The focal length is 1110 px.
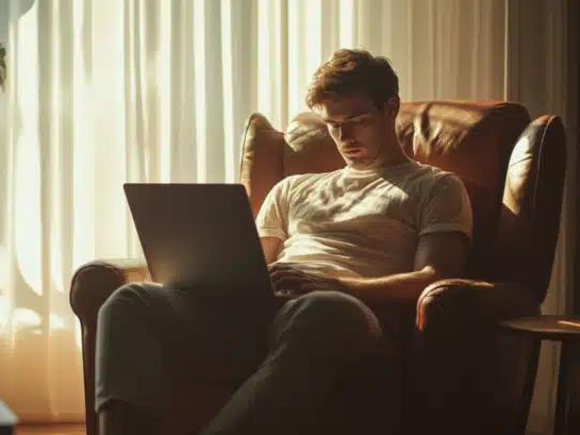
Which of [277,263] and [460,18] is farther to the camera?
[460,18]

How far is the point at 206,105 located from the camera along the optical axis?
11.5 ft

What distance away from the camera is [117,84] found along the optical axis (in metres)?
3.44

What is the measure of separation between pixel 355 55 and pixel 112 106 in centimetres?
109

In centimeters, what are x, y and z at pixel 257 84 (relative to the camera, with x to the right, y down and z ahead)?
(-11, -43, 355)

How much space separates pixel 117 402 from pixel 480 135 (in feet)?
4.20

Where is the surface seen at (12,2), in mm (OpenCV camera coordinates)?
(-834, -645, 3306)

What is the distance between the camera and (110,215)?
3.44 meters

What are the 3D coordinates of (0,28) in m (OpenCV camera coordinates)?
(-0.87, -0.57, 3.31)

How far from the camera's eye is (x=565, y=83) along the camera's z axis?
145 inches

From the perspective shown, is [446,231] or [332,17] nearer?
[446,231]

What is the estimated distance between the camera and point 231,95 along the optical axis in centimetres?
353

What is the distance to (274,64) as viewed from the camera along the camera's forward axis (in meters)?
3.58

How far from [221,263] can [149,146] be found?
4.37 feet

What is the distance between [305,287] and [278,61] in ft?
4.68

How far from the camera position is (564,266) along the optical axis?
12.1 feet

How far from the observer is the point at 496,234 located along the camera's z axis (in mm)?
2716

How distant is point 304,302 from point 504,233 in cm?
71

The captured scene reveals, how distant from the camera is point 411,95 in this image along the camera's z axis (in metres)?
3.67

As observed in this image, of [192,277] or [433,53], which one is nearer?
[192,277]

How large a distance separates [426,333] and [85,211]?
5.24 feet
